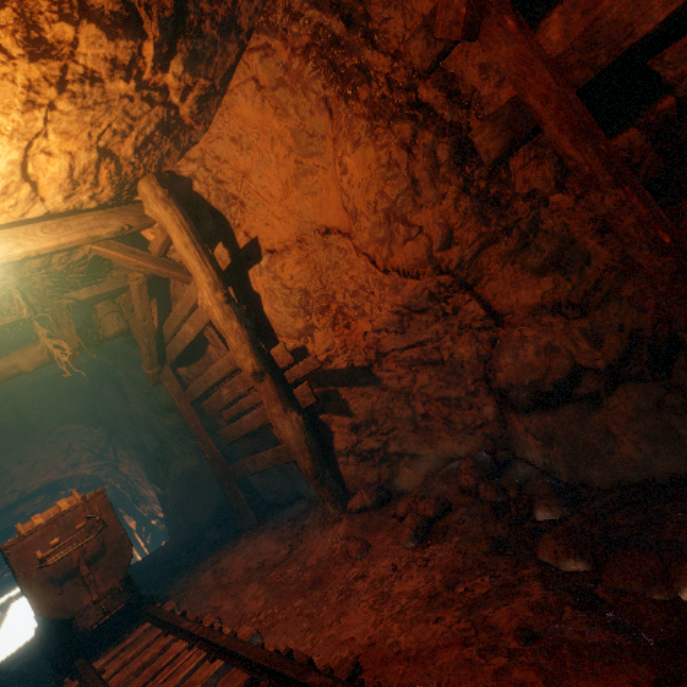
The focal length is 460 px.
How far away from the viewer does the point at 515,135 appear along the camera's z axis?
263 cm

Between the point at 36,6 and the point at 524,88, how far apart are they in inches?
112

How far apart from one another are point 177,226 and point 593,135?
4101 millimetres

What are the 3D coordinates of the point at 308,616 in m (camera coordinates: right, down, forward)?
(-0.29, 2.12, 3.68)

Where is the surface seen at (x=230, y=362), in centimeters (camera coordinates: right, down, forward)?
(-144, 23, 575)

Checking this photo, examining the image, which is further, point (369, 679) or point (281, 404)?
point (281, 404)

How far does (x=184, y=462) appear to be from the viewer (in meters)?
9.55

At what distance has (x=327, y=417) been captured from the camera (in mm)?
5143

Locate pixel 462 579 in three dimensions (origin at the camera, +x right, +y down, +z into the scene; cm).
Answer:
(71, 142, 293)

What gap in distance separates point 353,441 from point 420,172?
113 inches

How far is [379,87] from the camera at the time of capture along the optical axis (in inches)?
138

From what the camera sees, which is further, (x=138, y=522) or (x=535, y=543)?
(x=138, y=522)

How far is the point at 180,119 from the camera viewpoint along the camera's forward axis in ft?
15.0

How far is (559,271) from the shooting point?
3.20m

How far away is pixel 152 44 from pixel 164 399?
6.88m

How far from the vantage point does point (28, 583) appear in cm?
430

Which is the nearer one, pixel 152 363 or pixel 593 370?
pixel 593 370

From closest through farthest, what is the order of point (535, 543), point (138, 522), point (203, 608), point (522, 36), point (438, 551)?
point (522, 36) < point (535, 543) < point (438, 551) < point (203, 608) < point (138, 522)

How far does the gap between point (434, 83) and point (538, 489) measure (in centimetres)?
295

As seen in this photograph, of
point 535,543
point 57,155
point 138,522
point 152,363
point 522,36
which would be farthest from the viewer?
point 138,522

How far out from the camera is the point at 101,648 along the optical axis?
15.5 feet

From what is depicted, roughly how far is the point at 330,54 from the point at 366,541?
162 inches

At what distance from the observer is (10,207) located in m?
4.28
